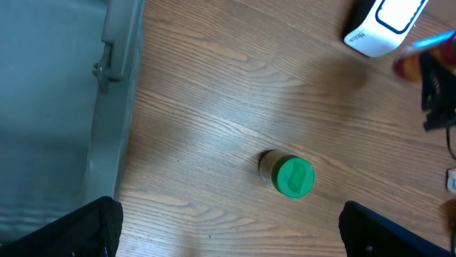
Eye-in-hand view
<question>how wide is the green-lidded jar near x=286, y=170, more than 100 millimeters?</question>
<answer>No.</answer>
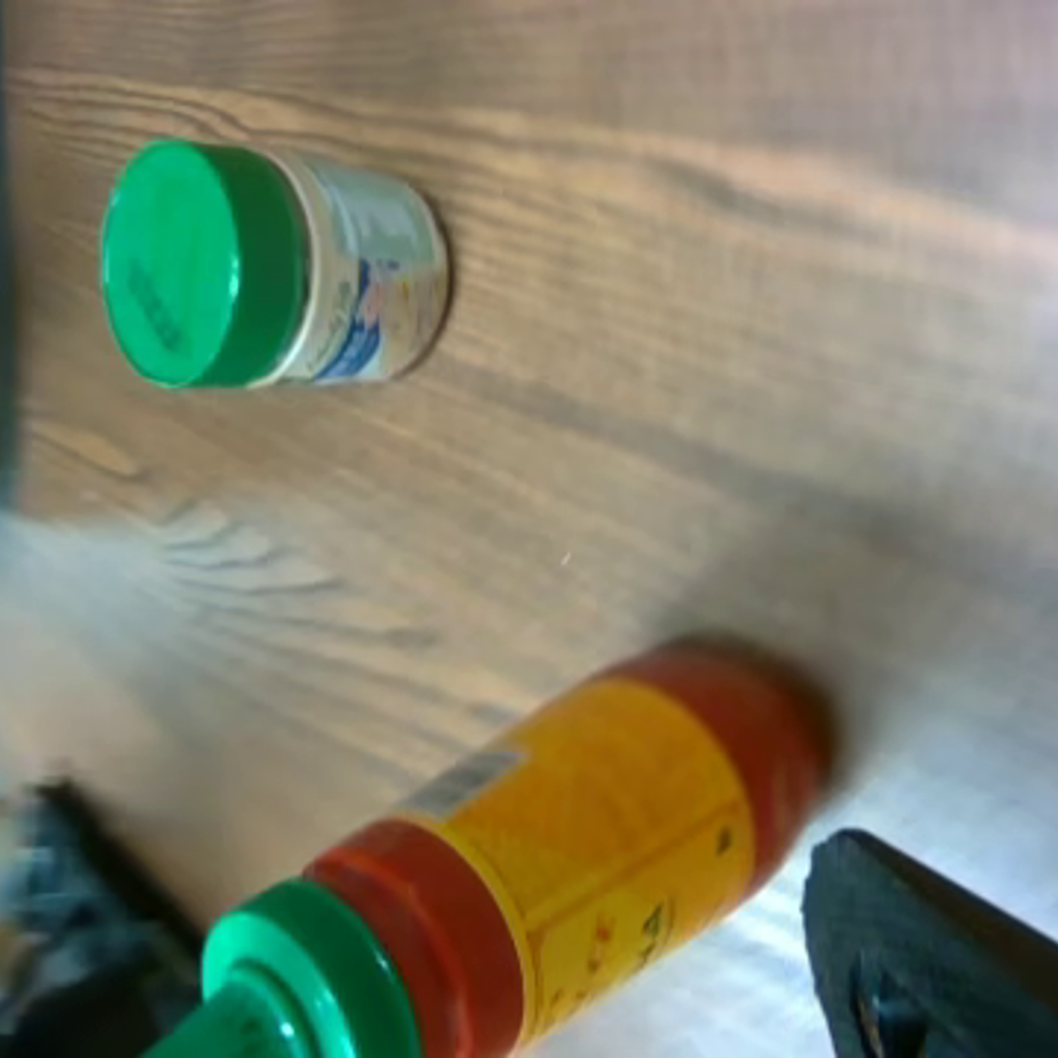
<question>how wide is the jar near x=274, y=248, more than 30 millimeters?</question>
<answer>Yes.</answer>
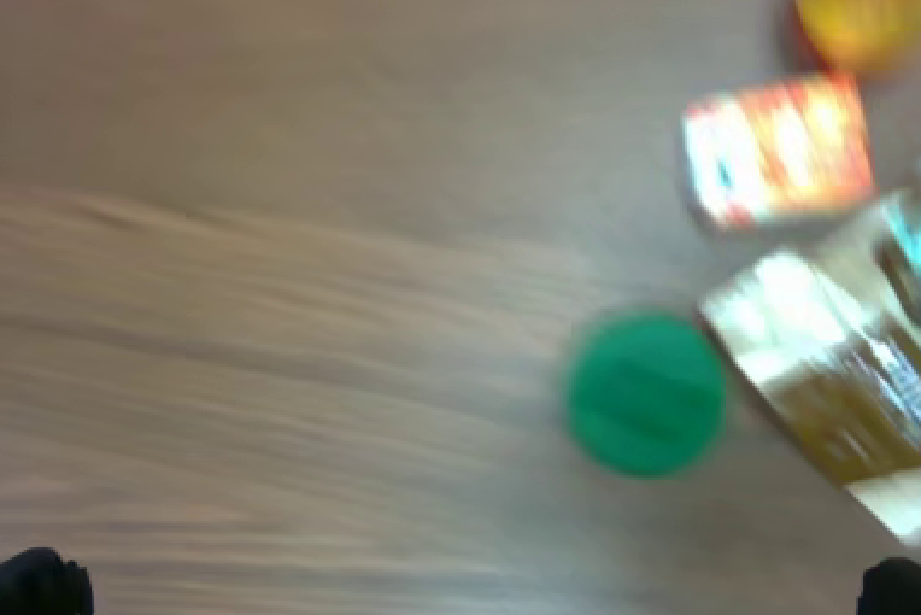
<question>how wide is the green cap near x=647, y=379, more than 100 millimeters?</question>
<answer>No.</answer>
